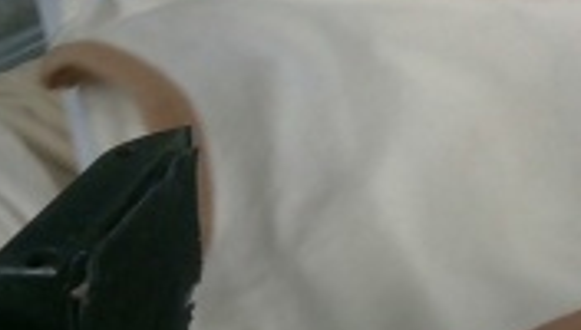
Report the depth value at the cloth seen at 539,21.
7.6 in
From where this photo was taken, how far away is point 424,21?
8.1 in
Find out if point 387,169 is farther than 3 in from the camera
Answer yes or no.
yes
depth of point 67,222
2.9 in
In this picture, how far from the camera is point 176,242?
3.5 in
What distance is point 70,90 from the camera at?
9.2 in
